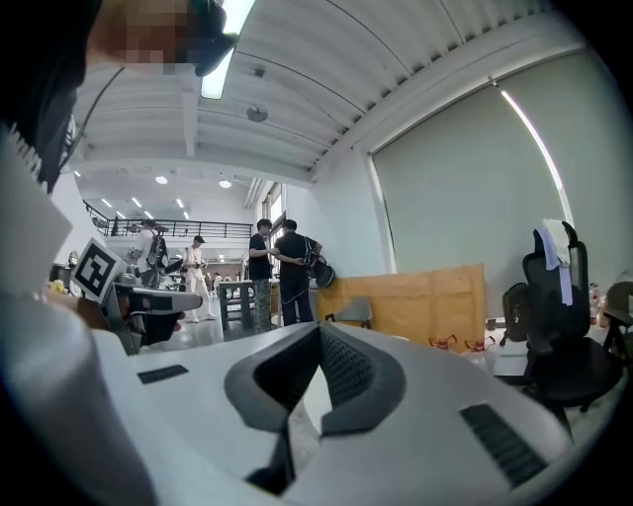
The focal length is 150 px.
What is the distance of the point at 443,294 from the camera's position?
0.94 metres

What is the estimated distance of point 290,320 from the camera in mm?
1781

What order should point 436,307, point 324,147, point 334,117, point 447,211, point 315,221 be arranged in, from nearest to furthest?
point 436,307 → point 447,211 → point 334,117 → point 324,147 → point 315,221

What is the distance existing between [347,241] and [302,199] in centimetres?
161.6

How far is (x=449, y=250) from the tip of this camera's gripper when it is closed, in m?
1.55

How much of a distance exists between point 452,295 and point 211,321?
362.9 centimetres

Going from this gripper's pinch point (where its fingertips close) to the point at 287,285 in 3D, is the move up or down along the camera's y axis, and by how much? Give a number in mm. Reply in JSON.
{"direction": "down", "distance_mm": 417}

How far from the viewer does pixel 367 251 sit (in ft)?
5.42

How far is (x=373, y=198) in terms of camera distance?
1.60m

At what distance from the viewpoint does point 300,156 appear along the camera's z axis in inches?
87.54

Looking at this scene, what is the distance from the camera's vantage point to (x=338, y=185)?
6.873ft

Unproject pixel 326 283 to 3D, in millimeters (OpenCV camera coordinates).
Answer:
(125, 480, 2043)

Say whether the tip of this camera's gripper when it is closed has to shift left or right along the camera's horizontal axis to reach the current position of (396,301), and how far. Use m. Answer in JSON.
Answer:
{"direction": "right", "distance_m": 0.744}

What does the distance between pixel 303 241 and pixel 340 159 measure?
1.37m

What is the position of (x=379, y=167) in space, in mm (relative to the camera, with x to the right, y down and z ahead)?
(792, -1049, 1711)

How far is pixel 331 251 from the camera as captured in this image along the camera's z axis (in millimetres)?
2183

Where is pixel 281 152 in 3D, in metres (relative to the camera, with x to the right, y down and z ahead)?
(-0.574, -1.513, 2.082)

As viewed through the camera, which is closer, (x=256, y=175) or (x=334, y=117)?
(x=334, y=117)

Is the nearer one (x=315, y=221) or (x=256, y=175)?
(x=256, y=175)

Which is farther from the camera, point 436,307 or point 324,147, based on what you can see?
point 324,147

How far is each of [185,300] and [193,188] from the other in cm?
749.2

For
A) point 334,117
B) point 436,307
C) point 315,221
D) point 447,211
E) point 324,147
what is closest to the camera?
point 436,307

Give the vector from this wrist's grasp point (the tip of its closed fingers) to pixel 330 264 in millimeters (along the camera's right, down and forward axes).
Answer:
(199, 180, 2089)

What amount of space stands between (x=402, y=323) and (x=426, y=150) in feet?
5.80

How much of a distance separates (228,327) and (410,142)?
3.65 metres

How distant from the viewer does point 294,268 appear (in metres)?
1.91

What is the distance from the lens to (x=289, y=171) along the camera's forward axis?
7.742 ft
